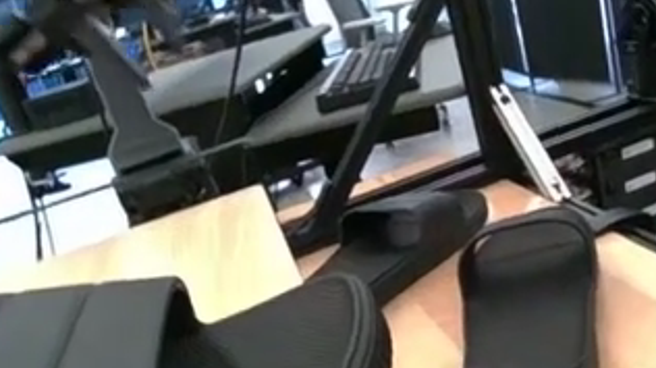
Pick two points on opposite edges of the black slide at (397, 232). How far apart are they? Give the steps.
True size: about 8.2 cm
Edge pixels: (374, 202), (427, 272)
Apparent size = sqrt((427 - 374)^2 + (272 - 202)^2) = 88 px
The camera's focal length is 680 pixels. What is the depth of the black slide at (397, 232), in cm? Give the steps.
Distance = focal length * true size / apparent size = 680 * 8.2 / 88 = 63.4 cm
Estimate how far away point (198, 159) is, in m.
0.675
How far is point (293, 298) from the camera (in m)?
0.221
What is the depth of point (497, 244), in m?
0.566
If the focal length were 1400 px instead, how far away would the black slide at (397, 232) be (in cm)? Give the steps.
Distance = focal length * true size / apparent size = 1400 * 8.2 / 88 = 130.5 cm
